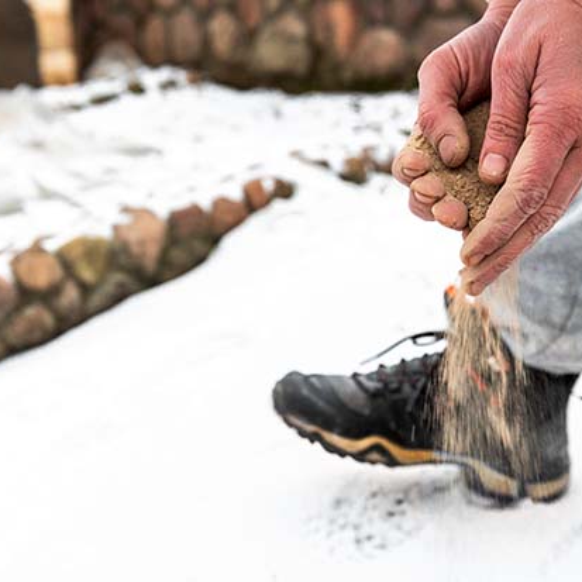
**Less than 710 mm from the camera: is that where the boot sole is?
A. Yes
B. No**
B. No

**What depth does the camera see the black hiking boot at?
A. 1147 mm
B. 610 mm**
A. 1147 mm

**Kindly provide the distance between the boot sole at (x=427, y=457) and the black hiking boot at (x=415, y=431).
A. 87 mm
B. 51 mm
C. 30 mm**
C. 30 mm

